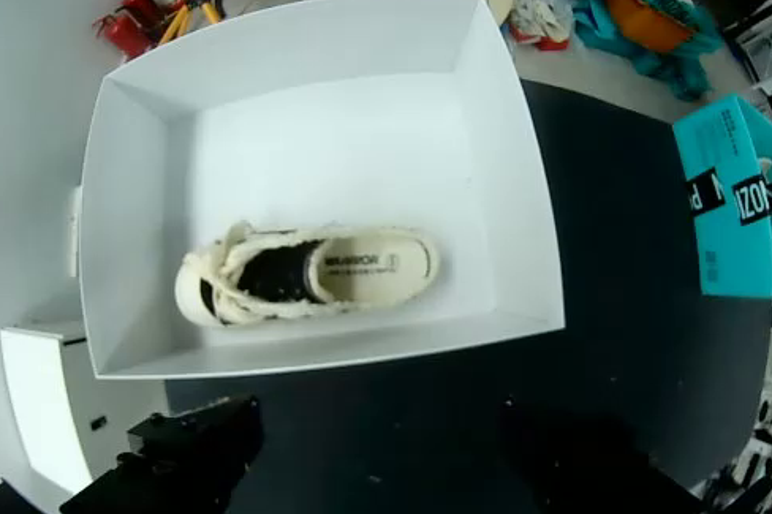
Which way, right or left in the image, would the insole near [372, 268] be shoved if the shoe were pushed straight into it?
right
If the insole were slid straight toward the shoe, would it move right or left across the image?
left
